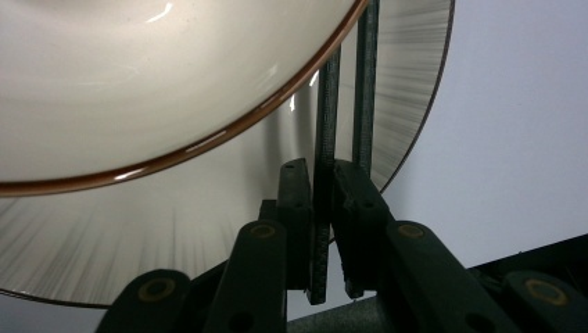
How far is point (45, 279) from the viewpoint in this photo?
92 millimetres

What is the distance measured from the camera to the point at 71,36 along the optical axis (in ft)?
0.266

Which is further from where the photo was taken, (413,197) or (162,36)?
(413,197)

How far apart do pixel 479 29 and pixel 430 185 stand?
77 millimetres

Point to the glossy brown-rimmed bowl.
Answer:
(139, 83)

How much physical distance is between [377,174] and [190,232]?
0.075 meters

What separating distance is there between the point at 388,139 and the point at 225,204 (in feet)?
0.224

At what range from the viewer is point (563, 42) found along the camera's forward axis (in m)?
0.153

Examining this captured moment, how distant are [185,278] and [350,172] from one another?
2.01 inches

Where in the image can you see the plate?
(409, 83)

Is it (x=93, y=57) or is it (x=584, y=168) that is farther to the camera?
(x=584, y=168)

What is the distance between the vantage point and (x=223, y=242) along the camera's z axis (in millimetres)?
118

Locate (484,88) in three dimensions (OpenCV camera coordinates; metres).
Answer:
(0.095, -0.039, 0.149)

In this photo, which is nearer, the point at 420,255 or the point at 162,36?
the point at 420,255

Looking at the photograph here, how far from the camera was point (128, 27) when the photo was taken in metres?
0.084

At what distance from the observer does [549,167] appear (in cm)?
17.9

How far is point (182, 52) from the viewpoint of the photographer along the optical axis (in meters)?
0.089

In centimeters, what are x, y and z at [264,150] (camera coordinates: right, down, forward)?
(-1.2, -0.6, 12.0)

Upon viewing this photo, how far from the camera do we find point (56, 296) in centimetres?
9.1
